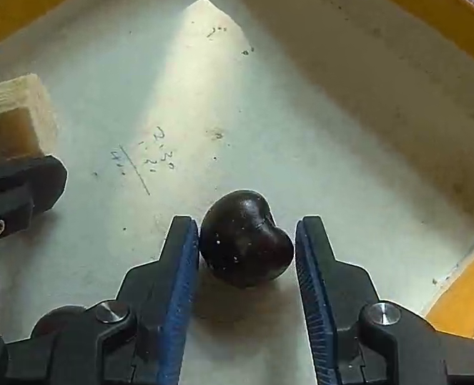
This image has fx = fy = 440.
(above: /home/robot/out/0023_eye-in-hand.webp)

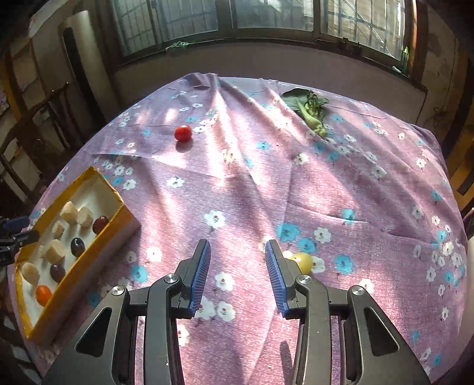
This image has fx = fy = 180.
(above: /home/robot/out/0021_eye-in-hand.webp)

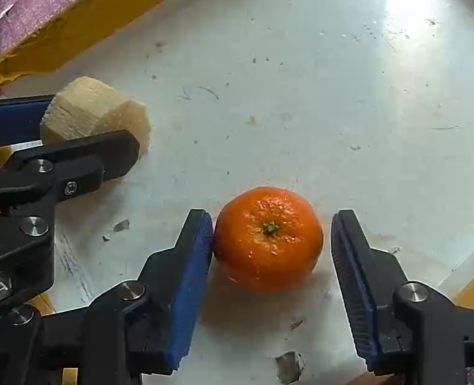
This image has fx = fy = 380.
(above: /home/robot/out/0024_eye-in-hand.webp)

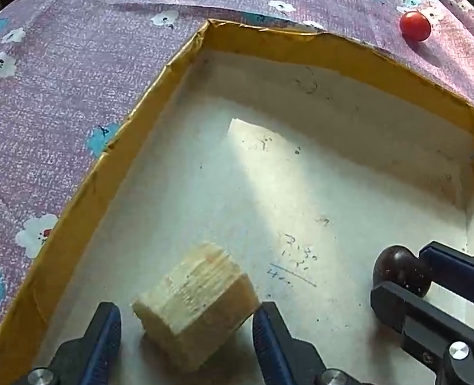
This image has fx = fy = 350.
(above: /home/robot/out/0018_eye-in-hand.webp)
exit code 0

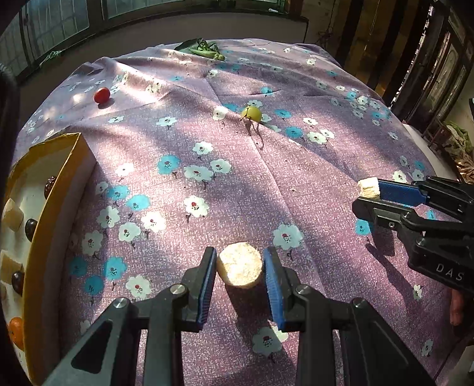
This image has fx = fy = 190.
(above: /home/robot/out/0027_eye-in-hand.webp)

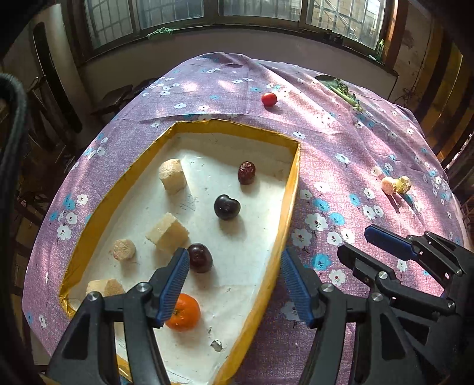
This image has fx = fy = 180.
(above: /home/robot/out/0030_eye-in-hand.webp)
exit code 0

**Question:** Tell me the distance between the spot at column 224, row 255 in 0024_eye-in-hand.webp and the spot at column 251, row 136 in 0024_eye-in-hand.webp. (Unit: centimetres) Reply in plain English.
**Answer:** Measured point to point, the spot at column 224, row 255 in 0024_eye-in-hand.webp and the spot at column 251, row 136 in 0024_eye-in-hand.webp are 6.0 cm apart.

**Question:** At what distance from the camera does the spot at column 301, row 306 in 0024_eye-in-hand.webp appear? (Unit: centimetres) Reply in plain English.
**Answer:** The range from the camera to the spot at column 301, row 306 in 0024_eye-in-hand.webp is 13.2 cm.

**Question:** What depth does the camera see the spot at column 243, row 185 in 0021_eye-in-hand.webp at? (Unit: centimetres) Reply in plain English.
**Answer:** Along the camera's viewing axis, the spot at column 243, row 185 in 0021_eye-in-hand.webp is 21.1 cm out.

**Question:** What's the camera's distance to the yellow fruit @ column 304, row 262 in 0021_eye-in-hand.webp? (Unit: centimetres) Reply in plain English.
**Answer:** Relative to the camera, the yellow fruit @ column 304, row 262 in 0021_eye-in-hand.webp sits at a depth of 14.8 cm.

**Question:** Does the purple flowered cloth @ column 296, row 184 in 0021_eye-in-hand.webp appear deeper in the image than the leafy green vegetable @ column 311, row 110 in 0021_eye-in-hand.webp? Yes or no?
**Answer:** No

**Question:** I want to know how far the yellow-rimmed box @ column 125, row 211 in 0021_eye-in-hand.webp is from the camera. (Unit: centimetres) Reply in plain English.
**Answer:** Seen from the camera, the yellow-rimmed box @ column 125, row 211 in 0021_eye-in-hand.webp lies at a depth of 17.8 cm.

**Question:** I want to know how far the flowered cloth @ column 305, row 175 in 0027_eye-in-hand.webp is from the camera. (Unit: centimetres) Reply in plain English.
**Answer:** The range from the camera to the flowered cloth @ column 305, row 175 in 0027_eye-in-hand.webp is 18.0 cm.

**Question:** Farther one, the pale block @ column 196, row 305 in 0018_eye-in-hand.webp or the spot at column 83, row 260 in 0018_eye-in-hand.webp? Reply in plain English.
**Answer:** Of the pale block @ column 196, row 305 in 0018_eye-in-hand.webp and the spot at column 83, row 260 in 0018_eye-in-hand.webp, the one with the larger depth is the spot at column 83, row 260 in 0018_eye-in-hand.webp.

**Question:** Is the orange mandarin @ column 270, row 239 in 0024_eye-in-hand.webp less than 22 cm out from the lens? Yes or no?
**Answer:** Yes

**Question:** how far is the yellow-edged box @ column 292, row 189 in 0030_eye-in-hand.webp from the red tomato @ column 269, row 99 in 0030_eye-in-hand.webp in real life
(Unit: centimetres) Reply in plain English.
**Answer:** Straight-line distance, the red tomato @ column 269, row 99 in 0030_eye-in-hand.webp to the yellow-edged box @ column 292, row 189 in 0030_eye-in-hand.webp: 23.3 cm.

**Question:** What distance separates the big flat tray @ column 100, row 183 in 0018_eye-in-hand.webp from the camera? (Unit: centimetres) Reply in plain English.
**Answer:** Looking through the camera, the big flat tray @ column 100, row 183 in 0018_eye-in-hand.webp is about 12.3 cm away.

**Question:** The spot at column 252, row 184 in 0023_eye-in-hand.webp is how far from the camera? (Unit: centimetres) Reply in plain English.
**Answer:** From the lens, the spot at column 252, row 184 in 0023_eye-in-hand.webp is about 14.9 cm away.

